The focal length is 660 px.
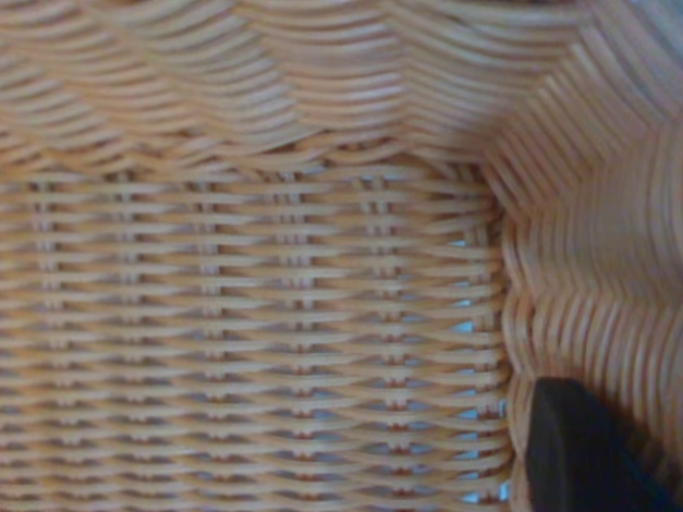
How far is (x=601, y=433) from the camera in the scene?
0.103 meters

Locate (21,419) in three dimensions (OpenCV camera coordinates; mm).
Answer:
(-99, 51, 206)

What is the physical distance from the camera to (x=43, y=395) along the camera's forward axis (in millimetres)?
207

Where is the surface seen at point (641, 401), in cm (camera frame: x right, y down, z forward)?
(4.6, 2.3, 10.4)

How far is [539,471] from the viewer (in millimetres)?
105

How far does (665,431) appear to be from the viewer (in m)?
0.099

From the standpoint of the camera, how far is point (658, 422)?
0.330ft

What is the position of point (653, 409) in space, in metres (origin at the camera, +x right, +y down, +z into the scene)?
(0.047, 0.023, 0.101)

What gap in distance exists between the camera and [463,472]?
7.22 inches

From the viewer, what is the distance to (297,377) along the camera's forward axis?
0.652 feet

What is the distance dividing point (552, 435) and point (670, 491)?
19 mm

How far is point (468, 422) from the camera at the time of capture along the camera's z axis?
0.184 meters

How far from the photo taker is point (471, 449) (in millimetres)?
183
